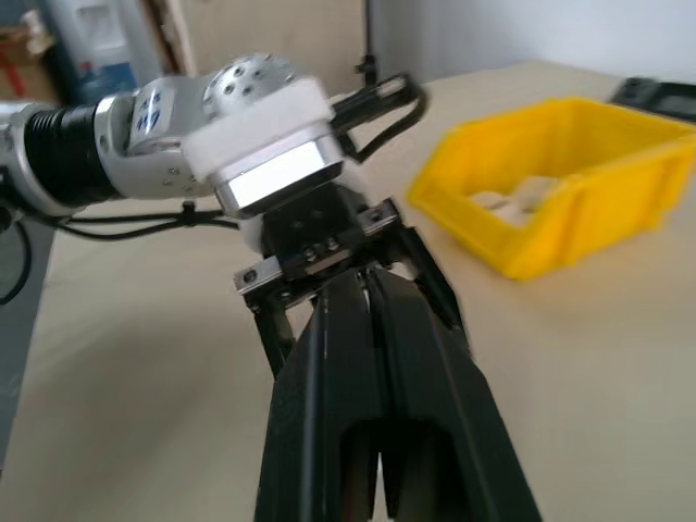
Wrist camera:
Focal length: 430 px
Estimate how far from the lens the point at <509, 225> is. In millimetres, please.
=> 288mm
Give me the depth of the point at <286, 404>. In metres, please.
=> 0.062m
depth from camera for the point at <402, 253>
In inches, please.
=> 7.2in
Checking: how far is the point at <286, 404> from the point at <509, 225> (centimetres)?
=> 26.1cm
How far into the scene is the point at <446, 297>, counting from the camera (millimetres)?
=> 170mm
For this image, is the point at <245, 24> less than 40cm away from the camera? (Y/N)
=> N
